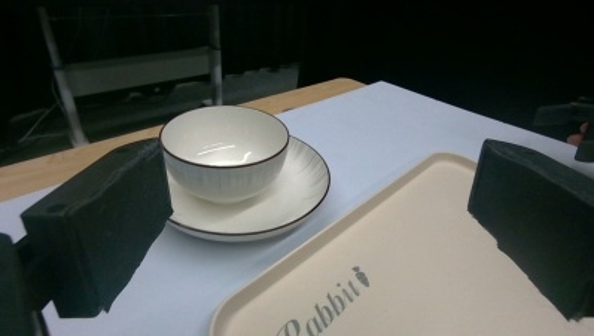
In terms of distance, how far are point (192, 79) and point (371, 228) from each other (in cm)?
230.2

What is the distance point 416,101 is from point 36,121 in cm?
198.3

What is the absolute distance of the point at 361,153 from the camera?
431 mm

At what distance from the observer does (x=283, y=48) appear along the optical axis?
2600 mm

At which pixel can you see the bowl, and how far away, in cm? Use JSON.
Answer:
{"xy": [225, 149], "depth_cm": 35.6}

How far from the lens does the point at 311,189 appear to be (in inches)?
13.08

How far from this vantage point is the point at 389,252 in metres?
0.287

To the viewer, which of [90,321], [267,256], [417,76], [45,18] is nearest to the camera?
[90,321]

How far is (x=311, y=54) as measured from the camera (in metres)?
1.387

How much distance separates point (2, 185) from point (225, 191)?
0.269 meters

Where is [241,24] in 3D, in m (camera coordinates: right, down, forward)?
(-0.391, -1.019, 2.273)

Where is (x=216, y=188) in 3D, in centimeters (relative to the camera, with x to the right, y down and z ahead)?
(-6.5, 1.6, 26.2)

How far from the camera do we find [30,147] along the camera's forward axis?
5.058 ft

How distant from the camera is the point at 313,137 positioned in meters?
0.457

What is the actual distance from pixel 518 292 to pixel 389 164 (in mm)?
196

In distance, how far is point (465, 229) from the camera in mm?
323

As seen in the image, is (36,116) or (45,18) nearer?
(45,18)

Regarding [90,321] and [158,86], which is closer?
[90,321]
